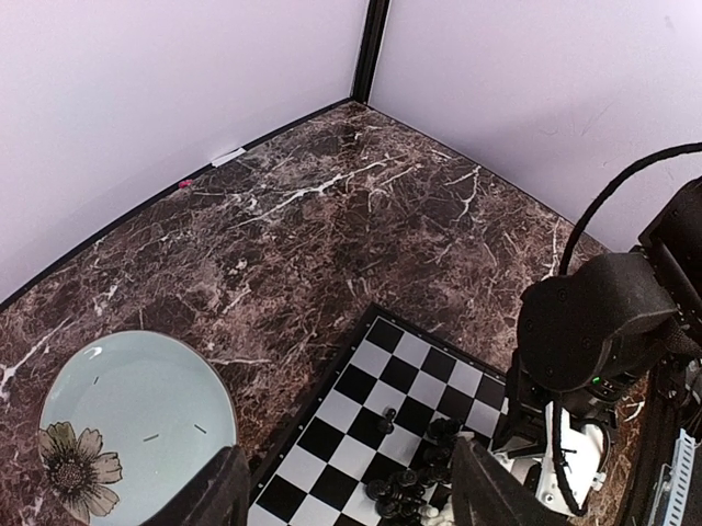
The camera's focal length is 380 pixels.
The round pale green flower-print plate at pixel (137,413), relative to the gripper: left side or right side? Left
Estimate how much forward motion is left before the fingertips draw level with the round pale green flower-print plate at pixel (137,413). 5.9in
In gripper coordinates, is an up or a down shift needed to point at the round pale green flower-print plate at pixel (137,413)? Down
